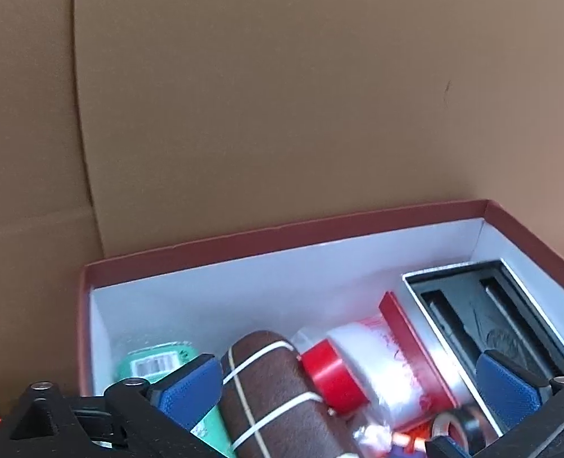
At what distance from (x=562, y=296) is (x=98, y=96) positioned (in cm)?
29.6

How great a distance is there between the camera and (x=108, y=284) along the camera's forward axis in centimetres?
21.6

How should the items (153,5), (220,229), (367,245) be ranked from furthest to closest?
(367,245)
(220,229)
(153,5)

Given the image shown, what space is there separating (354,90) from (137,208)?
132mm

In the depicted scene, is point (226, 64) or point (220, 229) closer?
point (226, 64)

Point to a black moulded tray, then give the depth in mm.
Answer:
[492,325], 240 mm

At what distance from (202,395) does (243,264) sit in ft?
0.409

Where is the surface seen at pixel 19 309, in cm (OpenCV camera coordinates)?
(-15.9, 4.4, 21.2)

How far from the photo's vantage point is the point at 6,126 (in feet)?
0.537

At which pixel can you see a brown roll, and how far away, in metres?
[278,398], 0.207 metres

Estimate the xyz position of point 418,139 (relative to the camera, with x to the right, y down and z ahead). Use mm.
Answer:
(85, -58, 253)

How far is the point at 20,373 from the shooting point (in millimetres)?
233

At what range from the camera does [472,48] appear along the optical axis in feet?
0.746

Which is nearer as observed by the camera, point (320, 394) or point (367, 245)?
point (320, 394)

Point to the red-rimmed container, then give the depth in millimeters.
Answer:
[289, 235], 248 millimeters

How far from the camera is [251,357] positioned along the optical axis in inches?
9.18

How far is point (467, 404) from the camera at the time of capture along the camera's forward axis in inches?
7.63

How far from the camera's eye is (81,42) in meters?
0.159

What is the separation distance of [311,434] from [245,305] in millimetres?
94

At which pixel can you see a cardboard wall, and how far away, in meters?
[334,44], 0.201 meters

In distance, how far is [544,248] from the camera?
0.243 metres
